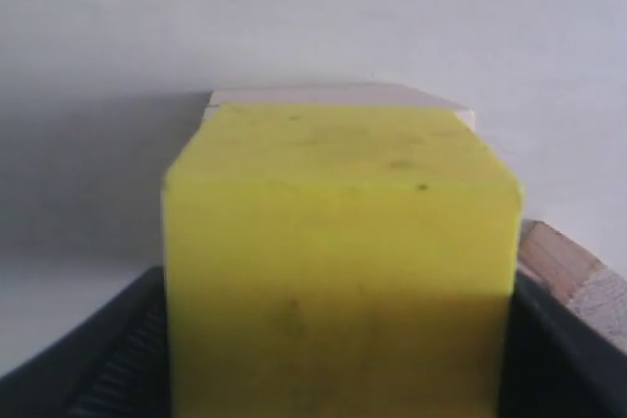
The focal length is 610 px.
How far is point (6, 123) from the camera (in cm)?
23.4
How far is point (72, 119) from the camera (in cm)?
23.7
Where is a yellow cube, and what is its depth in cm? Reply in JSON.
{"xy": [343, 237], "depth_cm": 9.8}
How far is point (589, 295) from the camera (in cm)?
22.9
